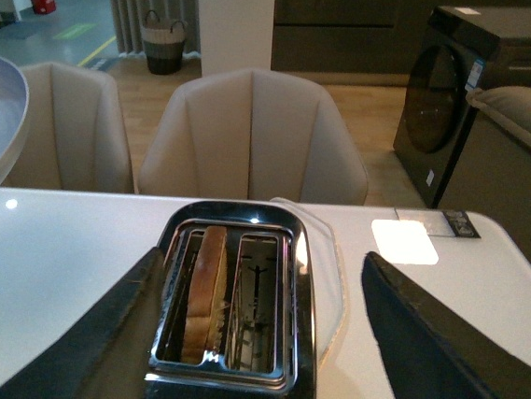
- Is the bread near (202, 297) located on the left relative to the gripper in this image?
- Yes.
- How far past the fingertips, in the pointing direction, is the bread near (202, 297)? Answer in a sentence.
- Along the tool axis, the bread near (202, 297) sits beyond the tool tip by 127 millimetres.
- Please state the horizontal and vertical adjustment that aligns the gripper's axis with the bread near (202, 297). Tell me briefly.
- Move the gripper 31 millimetres left and 153 millimetres down.
